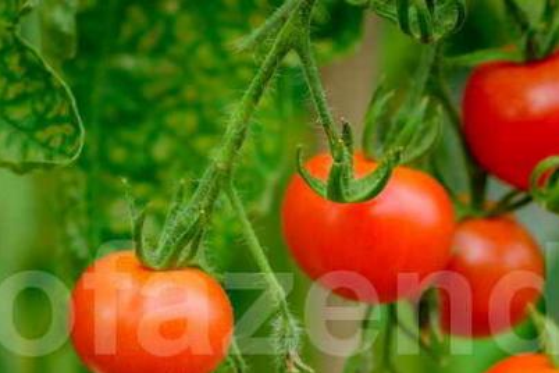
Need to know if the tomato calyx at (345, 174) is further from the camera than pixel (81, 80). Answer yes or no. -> no
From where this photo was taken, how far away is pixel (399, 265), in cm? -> 49.6 cm
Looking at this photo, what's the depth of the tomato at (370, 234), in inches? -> 19.4 in
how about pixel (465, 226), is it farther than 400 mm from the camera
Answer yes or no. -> yes
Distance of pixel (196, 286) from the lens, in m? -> 0.449 m
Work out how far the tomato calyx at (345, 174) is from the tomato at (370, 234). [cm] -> 3.4 cm
